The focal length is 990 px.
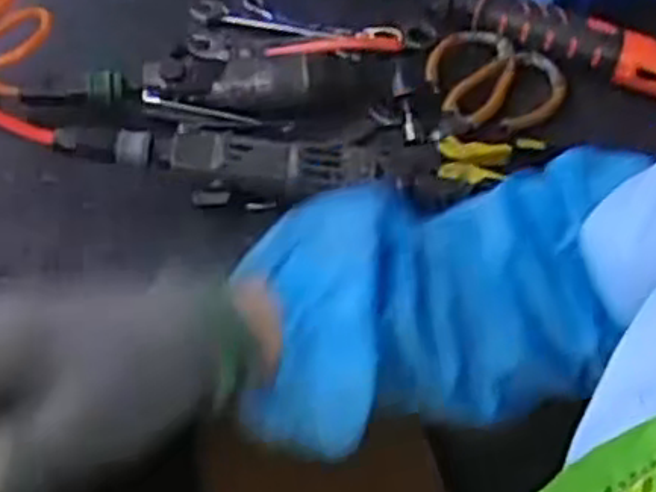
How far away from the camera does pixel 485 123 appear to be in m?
0.73

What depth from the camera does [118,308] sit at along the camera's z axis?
39.0cm

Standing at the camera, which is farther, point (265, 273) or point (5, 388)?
point (265, 273)

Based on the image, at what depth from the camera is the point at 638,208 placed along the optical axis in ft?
1.40

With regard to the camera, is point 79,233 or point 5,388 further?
point 79,233

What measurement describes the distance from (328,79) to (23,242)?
248 millimetres

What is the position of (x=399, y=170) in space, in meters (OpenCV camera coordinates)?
(0.047, -0.050, 0.662)

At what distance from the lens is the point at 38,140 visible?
63.5cm

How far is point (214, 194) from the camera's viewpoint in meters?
0.64

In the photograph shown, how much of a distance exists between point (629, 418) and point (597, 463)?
3.7cm

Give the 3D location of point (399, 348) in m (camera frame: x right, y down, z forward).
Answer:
(0.031, 0.045, 0.440)

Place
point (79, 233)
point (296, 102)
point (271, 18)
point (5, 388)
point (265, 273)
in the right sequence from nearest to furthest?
point (5, 388), point (265, 273), point (79, 233), point (296, 102), point (271, 18)

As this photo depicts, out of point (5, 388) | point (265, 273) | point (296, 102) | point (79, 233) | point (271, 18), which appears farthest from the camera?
point (271, 18)

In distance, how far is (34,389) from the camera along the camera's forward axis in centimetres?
35.3

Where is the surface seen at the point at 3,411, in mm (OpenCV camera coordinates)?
(-115, 59, 347)

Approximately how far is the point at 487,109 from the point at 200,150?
23.6 centimetres

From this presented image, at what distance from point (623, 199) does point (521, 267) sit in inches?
2.08

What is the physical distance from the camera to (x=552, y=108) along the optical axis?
29.50 inches

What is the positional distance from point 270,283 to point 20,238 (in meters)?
0.27

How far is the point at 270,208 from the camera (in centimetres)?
65.7

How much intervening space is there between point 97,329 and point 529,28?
20.29 inches

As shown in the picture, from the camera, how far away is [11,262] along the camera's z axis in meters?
0.61
